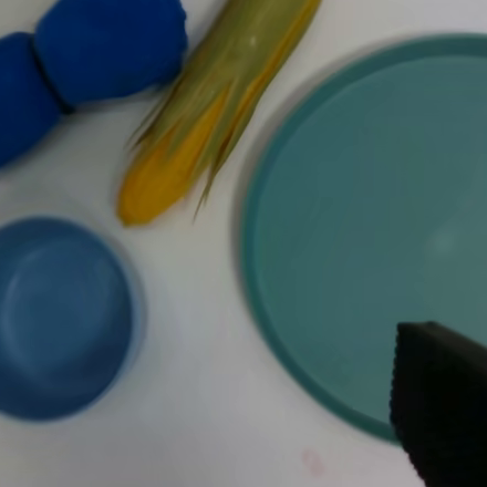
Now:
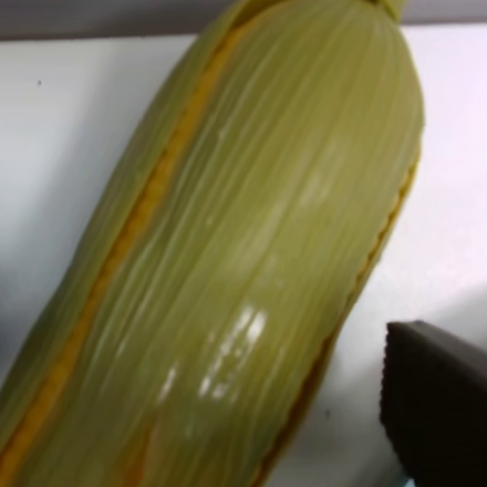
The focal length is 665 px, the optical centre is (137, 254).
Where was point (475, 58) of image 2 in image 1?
out of view
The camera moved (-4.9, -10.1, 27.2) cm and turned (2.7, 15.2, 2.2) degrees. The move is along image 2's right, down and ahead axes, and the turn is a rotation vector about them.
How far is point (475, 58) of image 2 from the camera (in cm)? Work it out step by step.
In image 1: out of view, so can't triangulate
Estimated depth ≈ 15.7 cm
